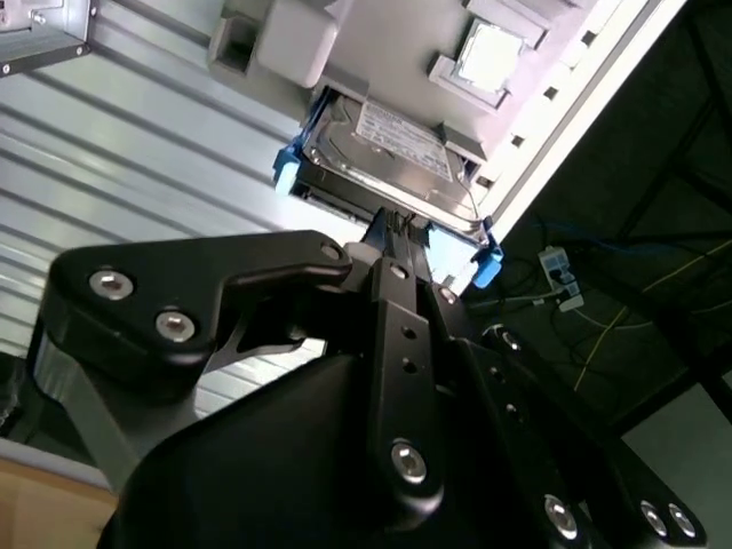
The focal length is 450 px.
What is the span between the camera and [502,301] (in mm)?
1403

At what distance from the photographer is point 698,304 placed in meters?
1.373

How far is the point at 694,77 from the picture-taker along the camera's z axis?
1023 millimetres

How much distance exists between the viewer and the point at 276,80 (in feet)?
1.070

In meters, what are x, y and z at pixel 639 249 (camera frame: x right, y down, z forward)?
(0.783, -0.063, 1.275)

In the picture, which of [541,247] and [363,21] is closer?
[363,21]

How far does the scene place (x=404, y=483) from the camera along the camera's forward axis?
61 mm

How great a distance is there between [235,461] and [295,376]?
0.021 metres

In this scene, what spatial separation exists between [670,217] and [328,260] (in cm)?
138.3

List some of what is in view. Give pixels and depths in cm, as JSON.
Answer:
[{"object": "disk", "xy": [395, 148], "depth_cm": 25.3}, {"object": "pale grey holder", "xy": [378, 57], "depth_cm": 31.1}]

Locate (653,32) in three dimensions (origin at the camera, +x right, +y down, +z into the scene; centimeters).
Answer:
(19.3, -16.0, 29.9)

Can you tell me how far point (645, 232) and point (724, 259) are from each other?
0.890ft

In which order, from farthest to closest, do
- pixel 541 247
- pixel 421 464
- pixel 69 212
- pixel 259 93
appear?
pixel 541 247 > pixel 69 212 > pixel 259 93 > pixel 421 464

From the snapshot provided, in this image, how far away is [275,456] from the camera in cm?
6.3

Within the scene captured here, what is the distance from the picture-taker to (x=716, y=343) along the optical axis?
4.802 feet

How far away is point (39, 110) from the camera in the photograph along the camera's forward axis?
352 mm

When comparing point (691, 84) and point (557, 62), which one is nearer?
point (557, 62)

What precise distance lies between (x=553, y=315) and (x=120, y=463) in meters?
1.496
